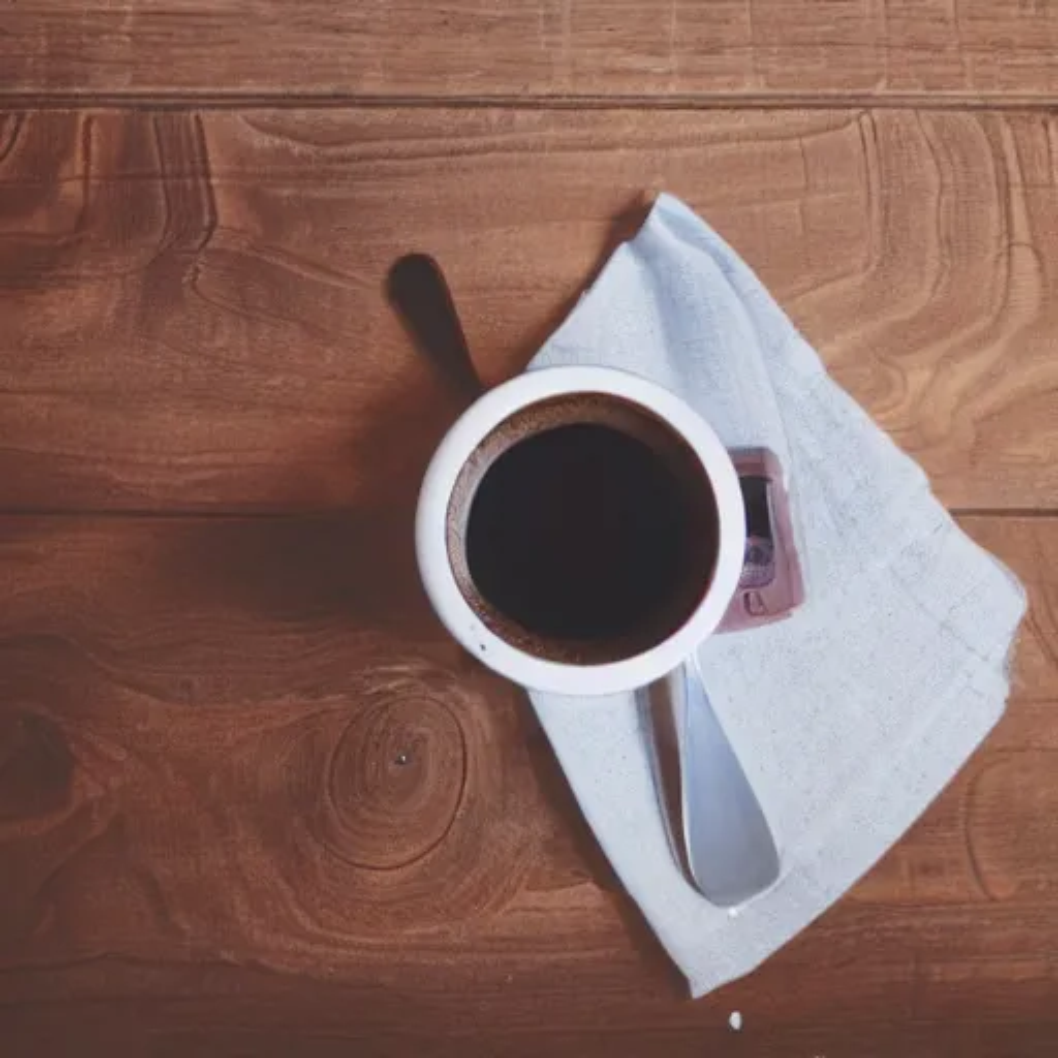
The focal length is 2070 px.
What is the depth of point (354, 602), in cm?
64.4
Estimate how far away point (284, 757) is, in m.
0.64
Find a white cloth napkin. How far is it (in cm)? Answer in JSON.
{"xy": [811, 672], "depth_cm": 64.2}
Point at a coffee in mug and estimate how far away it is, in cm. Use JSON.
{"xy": [581, 530], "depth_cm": 58.6}
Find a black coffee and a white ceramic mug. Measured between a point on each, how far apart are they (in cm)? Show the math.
Black coffee: at (592, 540), depth ~ 58.7 cm
White ceramic mug: at (507, 649), depth ~ 55.3 cm
Offset in the image plane ~ 3.7 cm
Depth offset = 58.7 - 55.3 = 3.4 cm
Distance = sqrt(offset in the image plane**2 + depth offset**2) = sqrt(3.7**2 + 3.4**2) = 5.0 cm
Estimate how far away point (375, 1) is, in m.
0.66
